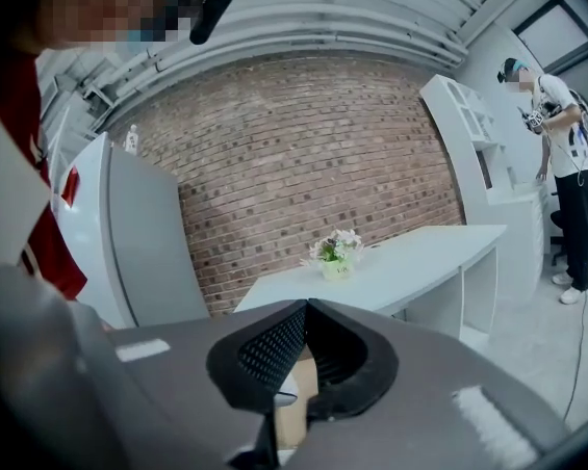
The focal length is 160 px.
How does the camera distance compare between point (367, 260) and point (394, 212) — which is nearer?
point (367, 260)

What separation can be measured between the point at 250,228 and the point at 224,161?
465 millimetres

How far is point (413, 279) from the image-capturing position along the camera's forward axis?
39.6 cm

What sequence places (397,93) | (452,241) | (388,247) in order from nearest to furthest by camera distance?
1. (452,241)
2. (388,247)
3. (397,93)

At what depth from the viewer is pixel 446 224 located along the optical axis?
3.085ft

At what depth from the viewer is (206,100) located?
2.884 ft

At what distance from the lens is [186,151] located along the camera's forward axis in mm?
900

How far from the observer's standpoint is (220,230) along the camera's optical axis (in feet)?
3.047

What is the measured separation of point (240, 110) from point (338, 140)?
2.366ft

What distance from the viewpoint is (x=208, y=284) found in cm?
94.6

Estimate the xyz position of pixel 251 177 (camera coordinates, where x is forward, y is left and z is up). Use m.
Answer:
(0.914, 0.267, 0.351)

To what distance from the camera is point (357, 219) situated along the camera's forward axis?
0.933 meters

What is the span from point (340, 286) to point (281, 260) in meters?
0.480

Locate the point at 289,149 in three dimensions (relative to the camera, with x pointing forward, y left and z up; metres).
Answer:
(0.907, 0.033, 0.541)

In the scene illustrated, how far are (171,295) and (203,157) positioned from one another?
84.3 centimetres

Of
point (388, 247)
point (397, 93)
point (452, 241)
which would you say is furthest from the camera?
point (397, 93)

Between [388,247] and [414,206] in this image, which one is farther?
[414,206]

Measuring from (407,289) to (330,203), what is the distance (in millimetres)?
671

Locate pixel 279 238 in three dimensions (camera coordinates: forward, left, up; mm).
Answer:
(935, 87, -22)

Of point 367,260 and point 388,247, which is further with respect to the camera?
point 388,247

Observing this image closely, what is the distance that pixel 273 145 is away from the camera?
90.4 cm

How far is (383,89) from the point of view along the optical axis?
878mm

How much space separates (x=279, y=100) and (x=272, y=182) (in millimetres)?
631
